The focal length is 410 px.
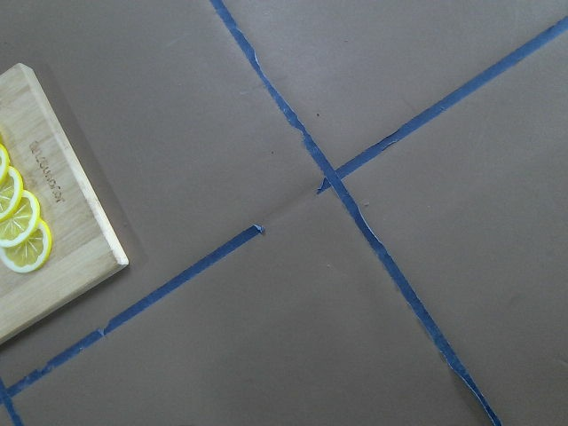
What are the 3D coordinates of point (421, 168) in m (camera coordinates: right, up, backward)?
(0.120, 0.039, -0.363)

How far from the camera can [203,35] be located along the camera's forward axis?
407mm

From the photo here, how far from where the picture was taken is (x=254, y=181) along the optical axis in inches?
15.29

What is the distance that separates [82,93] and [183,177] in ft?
0.47

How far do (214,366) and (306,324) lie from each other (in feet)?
0.32

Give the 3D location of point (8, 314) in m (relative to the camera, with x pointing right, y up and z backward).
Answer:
(-0.273, -0.102, -0.403)

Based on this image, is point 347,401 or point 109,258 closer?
point 347,401

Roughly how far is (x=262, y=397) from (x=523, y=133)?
1.072 ft

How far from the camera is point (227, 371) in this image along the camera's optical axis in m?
0.38

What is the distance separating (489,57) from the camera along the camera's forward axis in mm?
361

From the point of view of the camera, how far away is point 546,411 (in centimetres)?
33.4

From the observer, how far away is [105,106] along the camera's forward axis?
16.54 inches

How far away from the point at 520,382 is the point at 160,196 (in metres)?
0.36

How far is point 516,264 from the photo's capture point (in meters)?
0.34

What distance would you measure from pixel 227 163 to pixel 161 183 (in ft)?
0.23

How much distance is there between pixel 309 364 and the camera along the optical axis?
36.8 cm

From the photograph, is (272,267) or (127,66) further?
(127,66)

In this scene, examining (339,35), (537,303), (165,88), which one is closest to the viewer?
(537,303)

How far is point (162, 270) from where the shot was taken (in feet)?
1.30

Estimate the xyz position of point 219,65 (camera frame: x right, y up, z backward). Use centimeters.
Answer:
(-6.4, 14.4, -40.2)

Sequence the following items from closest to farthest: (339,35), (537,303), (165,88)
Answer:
(537,303)
(339,35)
(165,88)

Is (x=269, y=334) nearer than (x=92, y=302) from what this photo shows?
Yes

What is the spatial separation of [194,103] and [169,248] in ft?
0.47
